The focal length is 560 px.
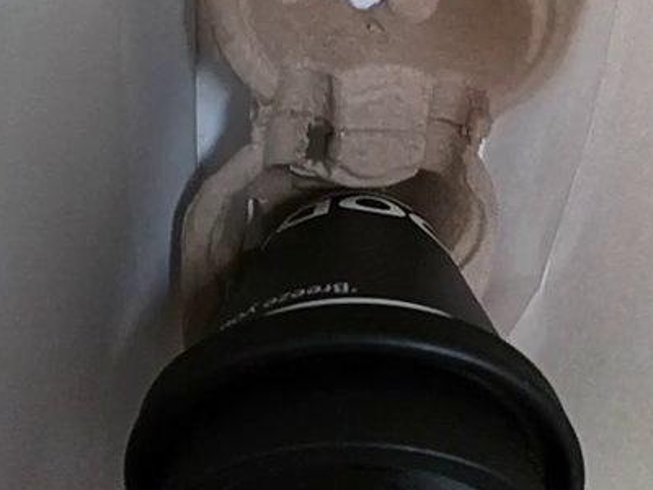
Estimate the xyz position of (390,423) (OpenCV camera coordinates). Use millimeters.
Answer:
(8, 23, 69)

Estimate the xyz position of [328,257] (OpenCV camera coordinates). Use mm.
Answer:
(0, 2, 103)

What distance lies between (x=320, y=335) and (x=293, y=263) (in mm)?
30

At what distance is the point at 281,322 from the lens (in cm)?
8.0

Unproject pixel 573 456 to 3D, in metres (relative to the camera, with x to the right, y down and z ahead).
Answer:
(0.040, 0.035, 0.081)

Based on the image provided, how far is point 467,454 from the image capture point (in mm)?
67

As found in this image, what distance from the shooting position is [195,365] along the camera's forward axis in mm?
79

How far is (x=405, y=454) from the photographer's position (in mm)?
66

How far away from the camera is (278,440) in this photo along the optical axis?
0.068m

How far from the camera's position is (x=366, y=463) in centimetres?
6.8

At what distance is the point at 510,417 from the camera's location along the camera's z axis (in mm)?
78

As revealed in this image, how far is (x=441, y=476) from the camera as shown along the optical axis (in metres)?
0.068

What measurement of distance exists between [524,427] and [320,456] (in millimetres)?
35

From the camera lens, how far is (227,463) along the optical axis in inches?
2.71

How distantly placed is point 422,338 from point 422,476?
0.77 inches
